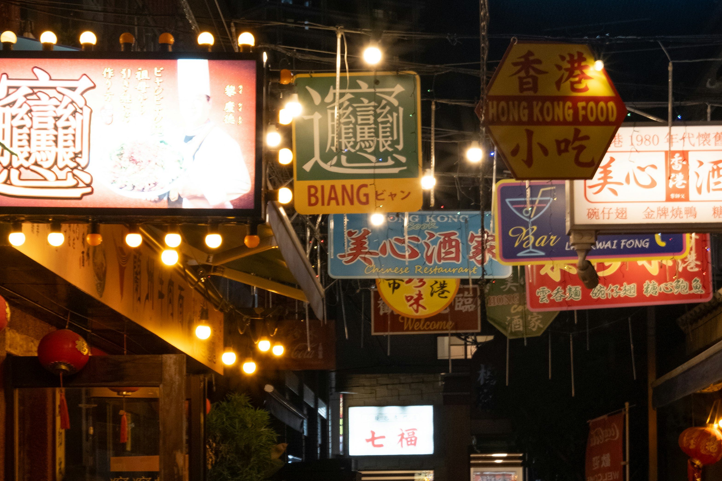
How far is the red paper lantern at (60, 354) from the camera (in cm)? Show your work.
Edges: (37, 351), (89, 351)
Real size ~ 33.0 cm
Size in the image = 89 - 37 = 52 px
Focal length ~ 1170 px
Distance from the camera = focal length * real size / size in the image = 1170 * 33.0 / 52 = 742.5 cm
